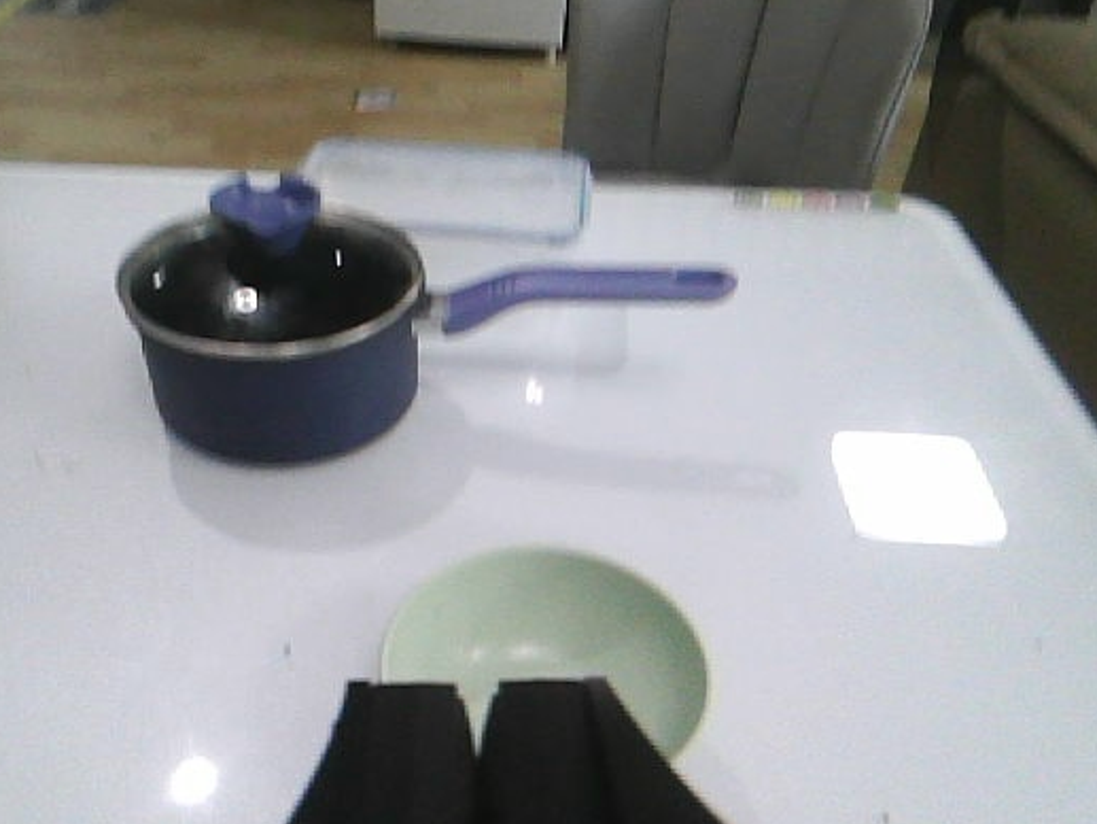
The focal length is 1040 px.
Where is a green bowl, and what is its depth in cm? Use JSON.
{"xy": [548, 638], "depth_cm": 49.5}
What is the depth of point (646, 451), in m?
0.621
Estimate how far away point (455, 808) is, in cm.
9.1
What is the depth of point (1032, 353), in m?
0.707
